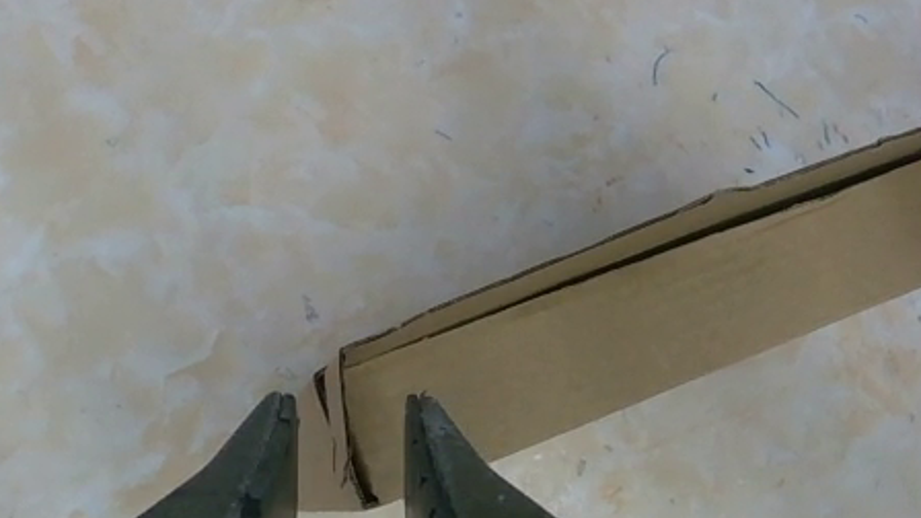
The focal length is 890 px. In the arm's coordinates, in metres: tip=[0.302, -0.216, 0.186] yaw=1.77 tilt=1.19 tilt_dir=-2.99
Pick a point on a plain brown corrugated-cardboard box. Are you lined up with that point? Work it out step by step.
Plain brown corrugated-cardboard box: pixel (556, 346)
Spot straight below the gripper: (327, 453)
Error right in the picture ≈ 0.050 m
Error up in the picture ≈ 0.025 m
Picture right, in the arm's axes = (cos(yaw), sin(yaw)) = (cos(1.77), sin(1.77)) = (-0.198, 0.980)
Picture up, in the arm's axes = (-sin(yaw), cos(yaw)) = (-0.980, -0.198)
Move = error right · picture right + error up · picture up = 0.050 · (-0.198, 0.980) + 0.025 · (-0.980, -0.198) = (-0.034, 0.044) m
New position = tip + move = (0.302, -0.216) + (-0.034, 0.044) = (0.268, -0.172) m
Distance to move = √((-0.034)² + 0.044²) = 0.056 m
Lined up (within 0.02 m)? 0.056 ≥ 0.02, so no
